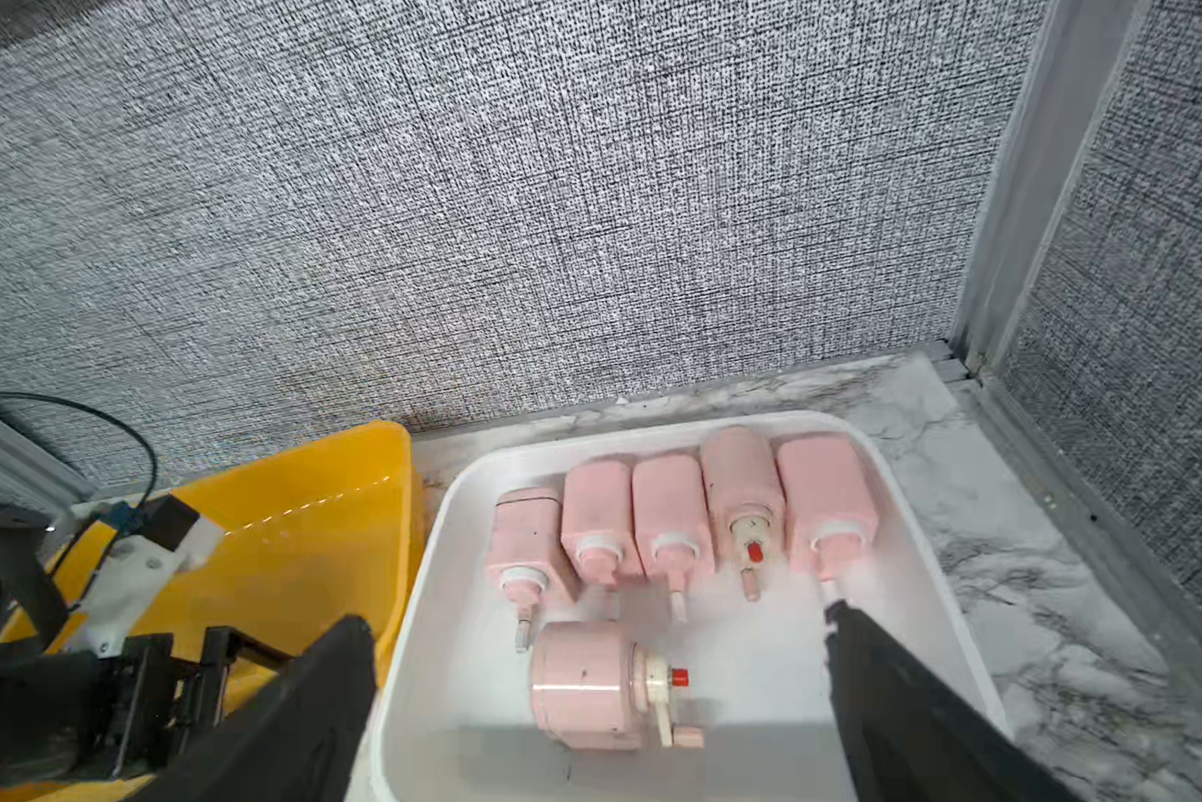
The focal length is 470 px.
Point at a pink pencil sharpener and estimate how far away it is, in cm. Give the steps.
Pixel: (528, 567)
Edge pixels: (488, 578), (567, 559)
Span in the image = sqrt((567 - 488)^2 + (578 - 559)^2) = 81 px
True span ≈ 6.0 cm
Depth = focal length * true span / span in the image = 470 * 6.0 / 81 = 34.8 cm
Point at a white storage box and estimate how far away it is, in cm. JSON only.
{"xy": [463, 750], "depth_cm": 33.4}
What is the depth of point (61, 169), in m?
0.43
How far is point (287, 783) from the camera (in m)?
0.07
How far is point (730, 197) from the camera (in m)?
0.44
